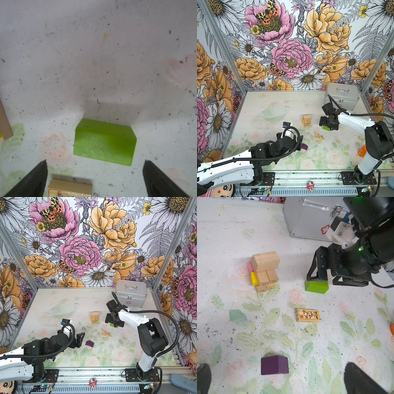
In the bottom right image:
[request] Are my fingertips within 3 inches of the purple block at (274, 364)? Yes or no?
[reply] no
